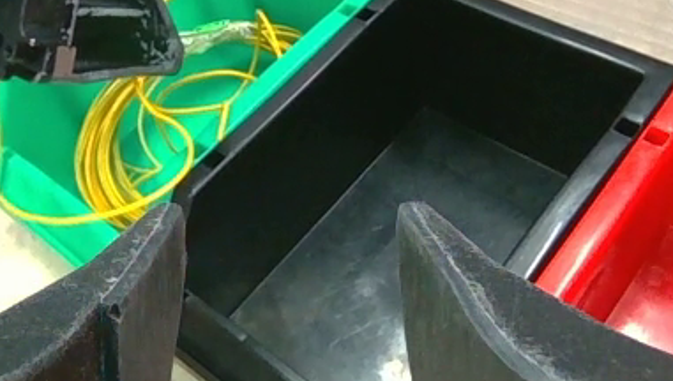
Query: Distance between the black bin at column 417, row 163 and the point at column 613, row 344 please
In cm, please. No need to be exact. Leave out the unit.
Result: 28
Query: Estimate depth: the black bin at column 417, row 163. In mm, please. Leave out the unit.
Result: 357
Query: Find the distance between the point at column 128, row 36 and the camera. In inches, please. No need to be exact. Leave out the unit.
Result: 11
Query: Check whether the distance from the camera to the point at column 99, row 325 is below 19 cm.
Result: yes
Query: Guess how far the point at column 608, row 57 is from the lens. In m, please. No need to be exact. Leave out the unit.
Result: 0.28
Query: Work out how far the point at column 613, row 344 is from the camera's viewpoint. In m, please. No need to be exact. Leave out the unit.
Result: 0.08
